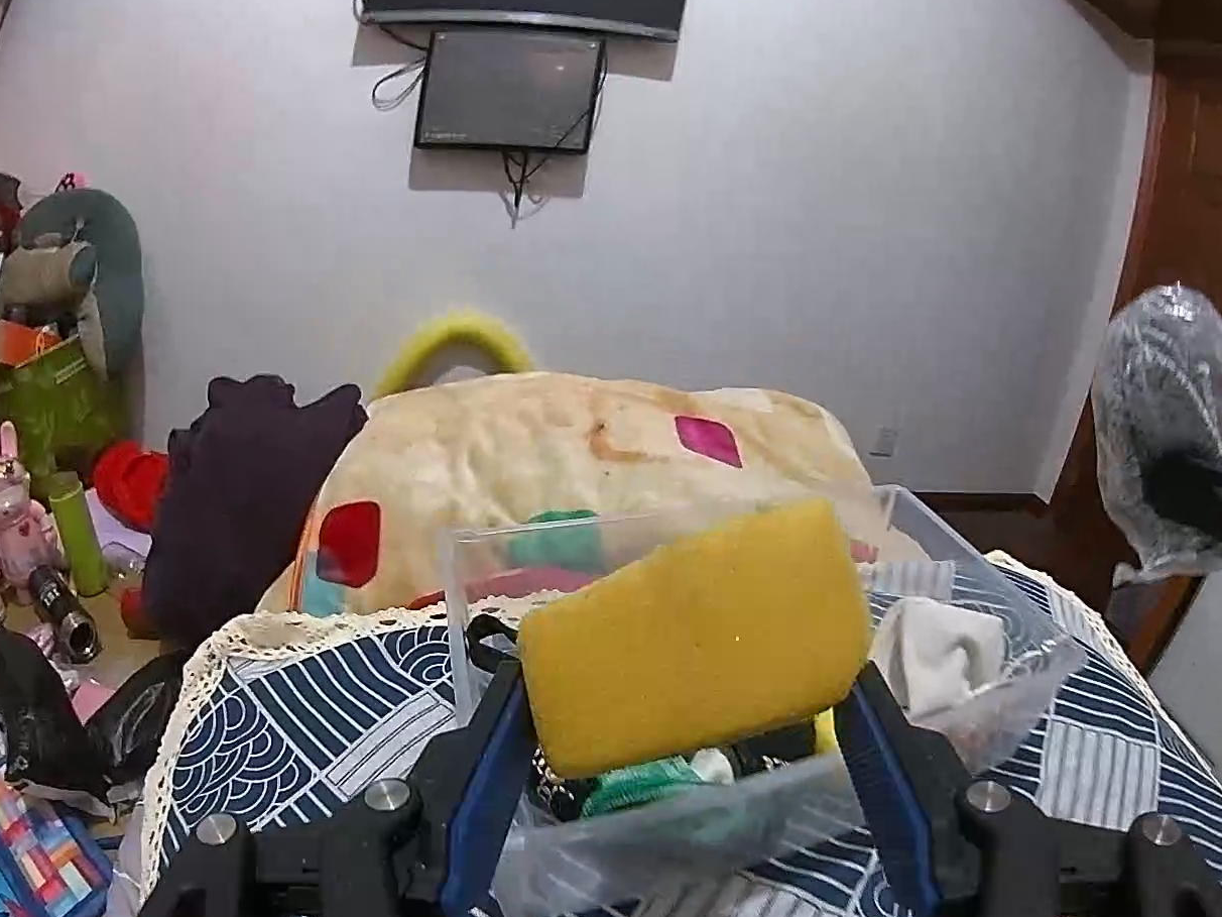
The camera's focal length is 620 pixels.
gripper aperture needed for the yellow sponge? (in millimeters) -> 35
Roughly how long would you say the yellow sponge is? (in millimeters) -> 58
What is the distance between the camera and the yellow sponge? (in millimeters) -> 99
